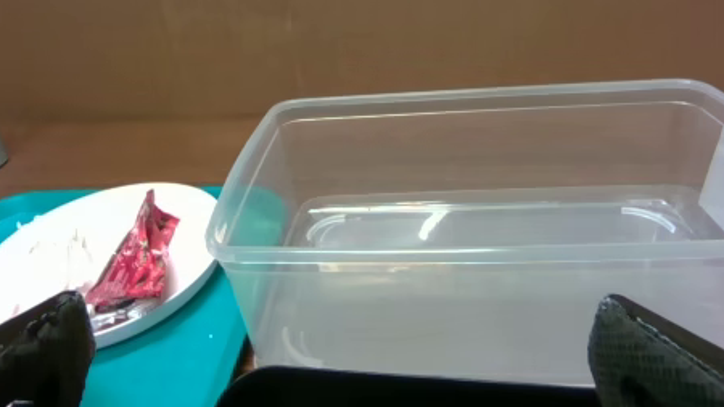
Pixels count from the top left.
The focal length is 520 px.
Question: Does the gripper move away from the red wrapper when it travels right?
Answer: yep

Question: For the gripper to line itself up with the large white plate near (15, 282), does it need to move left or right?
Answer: left

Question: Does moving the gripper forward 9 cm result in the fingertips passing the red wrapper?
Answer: nope

